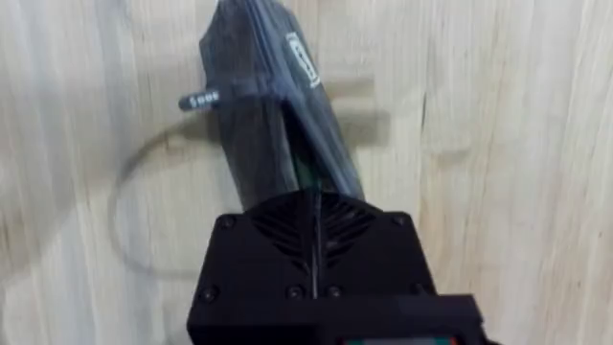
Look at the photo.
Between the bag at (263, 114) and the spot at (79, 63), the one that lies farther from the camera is the spot at (79, 63).
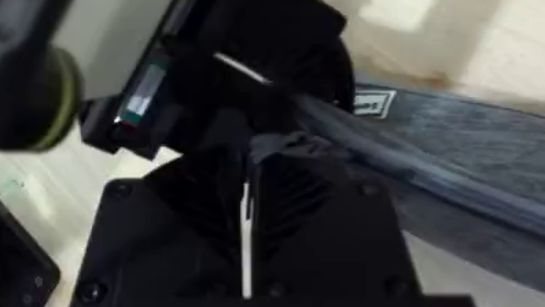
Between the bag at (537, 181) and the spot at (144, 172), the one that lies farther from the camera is the spot at (144, 172).
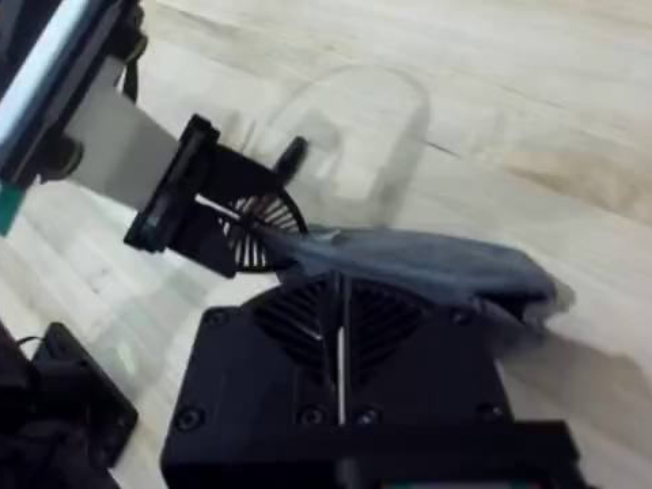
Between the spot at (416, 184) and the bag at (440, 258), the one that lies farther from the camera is the spot at (416, 184).
